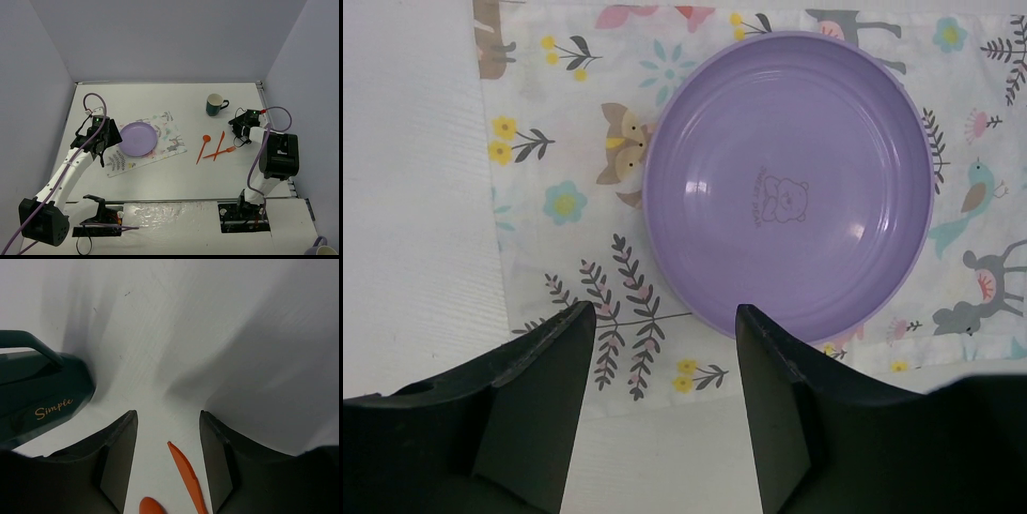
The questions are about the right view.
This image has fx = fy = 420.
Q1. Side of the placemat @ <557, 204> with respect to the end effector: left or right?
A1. left

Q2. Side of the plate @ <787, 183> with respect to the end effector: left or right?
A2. right

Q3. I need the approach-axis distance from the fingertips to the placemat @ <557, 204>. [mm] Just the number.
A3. 110

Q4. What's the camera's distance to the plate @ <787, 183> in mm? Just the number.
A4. 283

